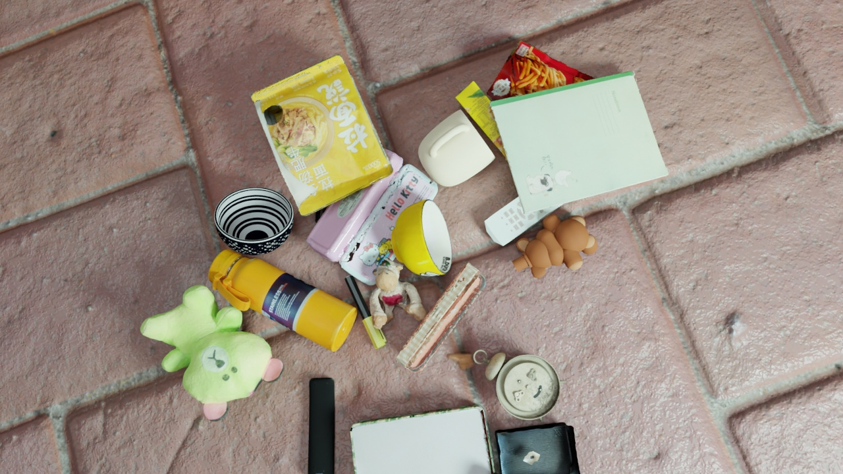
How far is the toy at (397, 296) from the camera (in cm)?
92.9
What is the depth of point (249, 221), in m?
0.935
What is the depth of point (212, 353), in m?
0.878
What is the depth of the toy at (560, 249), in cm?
93.3
